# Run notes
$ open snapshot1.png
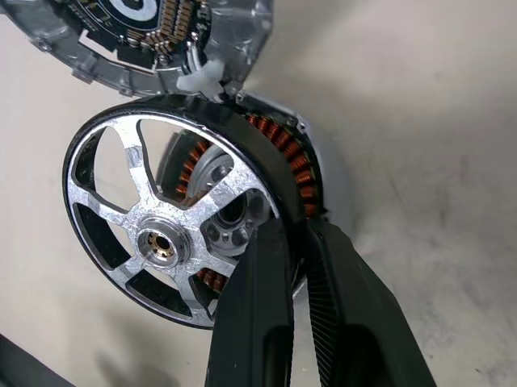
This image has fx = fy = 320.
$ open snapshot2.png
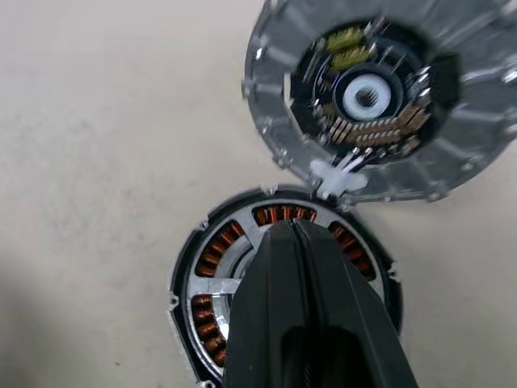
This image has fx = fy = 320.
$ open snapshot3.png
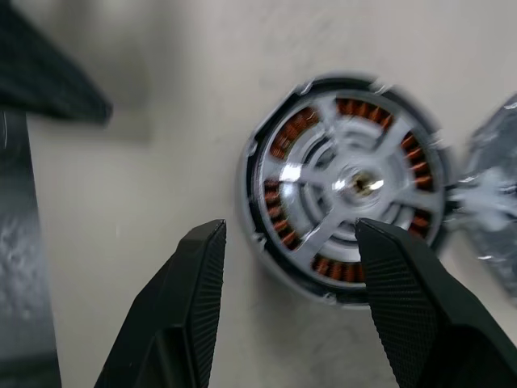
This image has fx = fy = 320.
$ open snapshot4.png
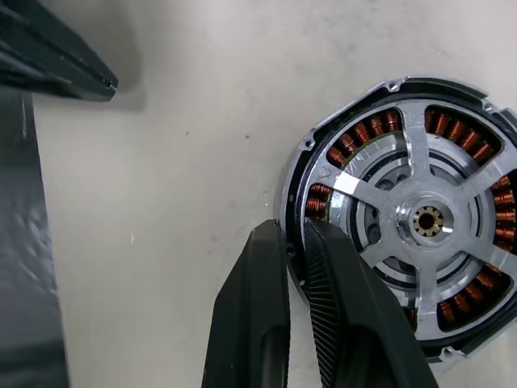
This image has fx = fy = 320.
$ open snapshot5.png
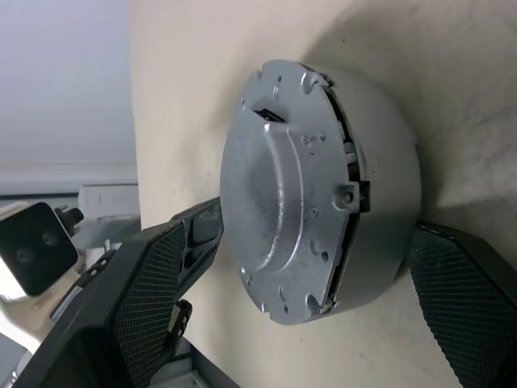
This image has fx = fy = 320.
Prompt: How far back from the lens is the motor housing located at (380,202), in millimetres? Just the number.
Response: 80

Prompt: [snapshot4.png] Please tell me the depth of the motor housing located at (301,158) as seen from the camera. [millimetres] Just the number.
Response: 108

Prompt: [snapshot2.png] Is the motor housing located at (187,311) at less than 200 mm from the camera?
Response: yes

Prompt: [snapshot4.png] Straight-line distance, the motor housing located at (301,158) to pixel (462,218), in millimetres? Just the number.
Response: 52

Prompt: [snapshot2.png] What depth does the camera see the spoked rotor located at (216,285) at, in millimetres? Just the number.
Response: 108

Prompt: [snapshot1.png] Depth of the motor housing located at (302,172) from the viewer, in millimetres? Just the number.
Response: 116

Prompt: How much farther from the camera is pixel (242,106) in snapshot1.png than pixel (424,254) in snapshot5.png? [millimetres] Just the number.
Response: 29

